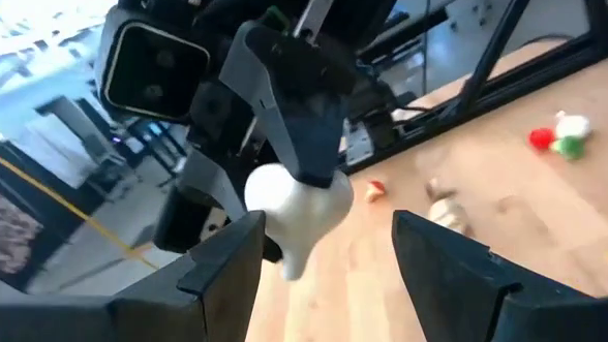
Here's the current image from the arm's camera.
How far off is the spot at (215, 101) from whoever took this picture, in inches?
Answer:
6.8 in
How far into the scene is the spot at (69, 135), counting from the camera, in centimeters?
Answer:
465.5 cm
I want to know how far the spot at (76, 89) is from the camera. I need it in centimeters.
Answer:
450.9 cm
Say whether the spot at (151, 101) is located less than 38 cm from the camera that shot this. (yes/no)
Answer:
yes
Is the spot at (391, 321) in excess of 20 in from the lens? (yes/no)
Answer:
no
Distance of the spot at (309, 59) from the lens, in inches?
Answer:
5.7 in
